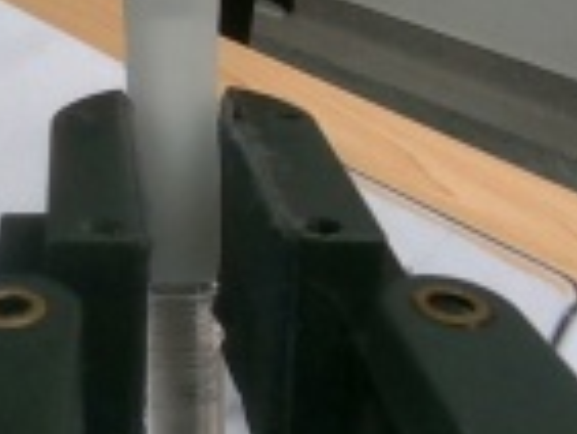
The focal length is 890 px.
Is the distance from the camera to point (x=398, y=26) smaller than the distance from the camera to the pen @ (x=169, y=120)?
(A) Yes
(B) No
(B) No
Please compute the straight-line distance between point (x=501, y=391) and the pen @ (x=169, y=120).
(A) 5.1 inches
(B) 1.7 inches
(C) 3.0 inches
(B) 1.7 inches
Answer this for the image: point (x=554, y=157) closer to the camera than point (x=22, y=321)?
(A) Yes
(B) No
(B) No
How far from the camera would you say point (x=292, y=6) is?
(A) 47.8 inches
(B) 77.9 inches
(B) 77.9 inches
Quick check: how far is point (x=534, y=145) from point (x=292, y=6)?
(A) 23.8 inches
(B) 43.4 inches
(A) 23.8 inches
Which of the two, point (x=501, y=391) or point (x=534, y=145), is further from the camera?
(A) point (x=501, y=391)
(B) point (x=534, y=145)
(B) point (x=534, y=145)
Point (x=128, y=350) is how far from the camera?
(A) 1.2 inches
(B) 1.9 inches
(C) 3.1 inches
(C) 3.1 inches
